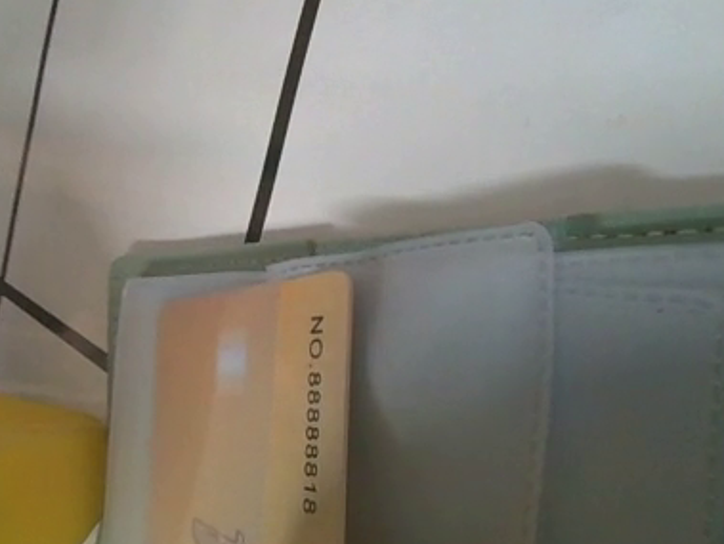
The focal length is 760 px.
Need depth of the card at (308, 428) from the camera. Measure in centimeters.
9.9 cm
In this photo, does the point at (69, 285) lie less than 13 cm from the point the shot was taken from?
No
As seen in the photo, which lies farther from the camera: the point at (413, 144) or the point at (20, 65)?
The point at (20, 65)
